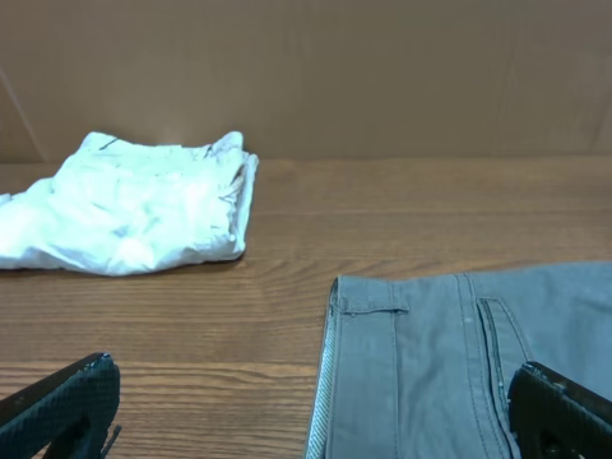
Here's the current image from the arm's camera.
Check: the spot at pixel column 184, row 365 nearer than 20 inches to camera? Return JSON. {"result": true}
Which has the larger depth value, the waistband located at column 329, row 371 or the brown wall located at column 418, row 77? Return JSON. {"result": "brown wall"}
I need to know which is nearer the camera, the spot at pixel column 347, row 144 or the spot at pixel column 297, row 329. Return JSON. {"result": "spot at pixel column 297, row 329"}
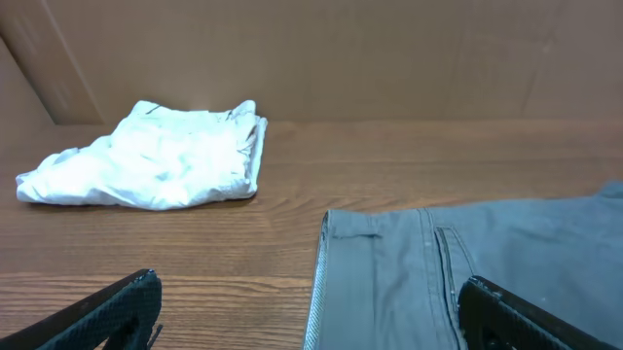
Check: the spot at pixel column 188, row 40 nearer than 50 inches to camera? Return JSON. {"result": true}
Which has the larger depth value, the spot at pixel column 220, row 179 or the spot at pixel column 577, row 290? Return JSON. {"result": "spot at pixel column 220, row 179"}
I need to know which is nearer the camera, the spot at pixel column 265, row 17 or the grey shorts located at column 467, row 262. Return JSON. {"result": "grey shorts located at column 467, row 262"}
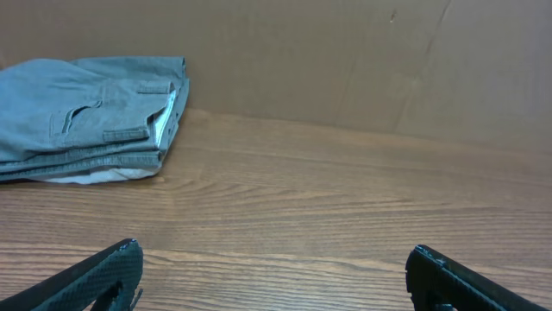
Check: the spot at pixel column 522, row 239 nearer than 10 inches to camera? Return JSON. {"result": false}
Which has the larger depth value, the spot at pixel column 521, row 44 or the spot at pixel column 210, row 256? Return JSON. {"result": "spot at pixel column 521, row 44"}
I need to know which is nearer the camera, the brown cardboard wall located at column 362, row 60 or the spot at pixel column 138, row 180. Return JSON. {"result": "spot at pixel column 138, row 180"}
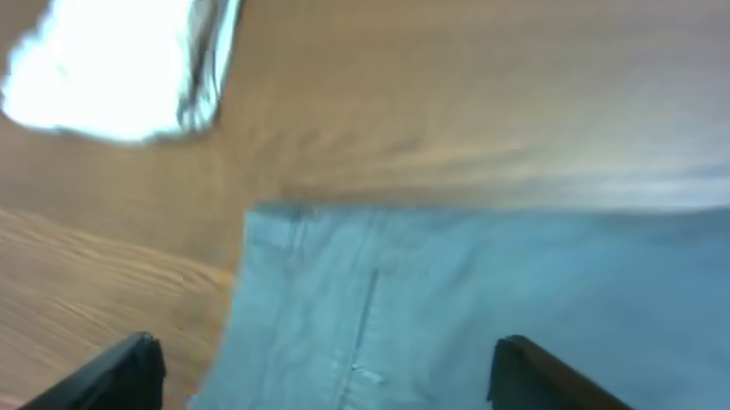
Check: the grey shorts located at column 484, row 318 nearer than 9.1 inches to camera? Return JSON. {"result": false}
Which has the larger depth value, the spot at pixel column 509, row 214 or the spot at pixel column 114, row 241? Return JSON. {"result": "spot at pixel column 114, row 241"}
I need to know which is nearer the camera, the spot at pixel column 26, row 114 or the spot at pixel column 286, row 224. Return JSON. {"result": "spot at pixel column 286, row 224"}
